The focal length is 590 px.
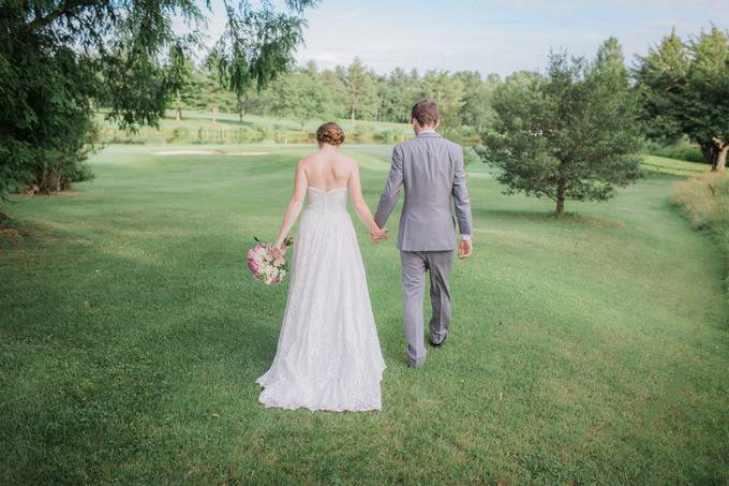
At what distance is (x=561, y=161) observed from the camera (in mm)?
18391

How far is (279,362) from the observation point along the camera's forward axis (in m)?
5.42

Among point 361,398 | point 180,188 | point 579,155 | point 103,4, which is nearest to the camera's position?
point 361,398

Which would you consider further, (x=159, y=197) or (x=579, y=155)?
(x=159, y=197)

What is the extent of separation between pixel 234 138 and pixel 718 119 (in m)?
48.4

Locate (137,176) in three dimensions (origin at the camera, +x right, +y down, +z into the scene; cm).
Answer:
(-1281, -376, 3347)

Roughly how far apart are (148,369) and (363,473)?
270 centimetres

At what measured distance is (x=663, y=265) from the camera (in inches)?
528

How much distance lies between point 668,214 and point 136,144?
49533mm

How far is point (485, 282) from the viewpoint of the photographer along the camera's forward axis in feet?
33.0

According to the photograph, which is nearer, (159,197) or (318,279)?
(318,279)

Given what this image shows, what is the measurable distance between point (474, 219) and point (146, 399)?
15387 mm

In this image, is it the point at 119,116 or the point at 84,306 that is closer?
the point at 84,306

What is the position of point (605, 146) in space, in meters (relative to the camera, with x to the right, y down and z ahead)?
(7.04, -2.82, 17.33)

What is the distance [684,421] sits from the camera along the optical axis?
5.29 m

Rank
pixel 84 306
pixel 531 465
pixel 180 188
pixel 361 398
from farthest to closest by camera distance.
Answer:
1. pixel 180 188
2. pixel 84 306
3. pixel 361 398
4. pixel 531 465

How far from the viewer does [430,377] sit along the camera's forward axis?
19.0ft

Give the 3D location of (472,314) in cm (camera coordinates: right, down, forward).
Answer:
(148, 98, 812)

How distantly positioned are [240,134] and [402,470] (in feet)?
228

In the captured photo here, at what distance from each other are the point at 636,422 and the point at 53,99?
8971 mm

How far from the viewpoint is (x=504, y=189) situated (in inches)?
1154

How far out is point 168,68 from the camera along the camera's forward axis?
464 inches

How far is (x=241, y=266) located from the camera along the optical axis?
1055 cm
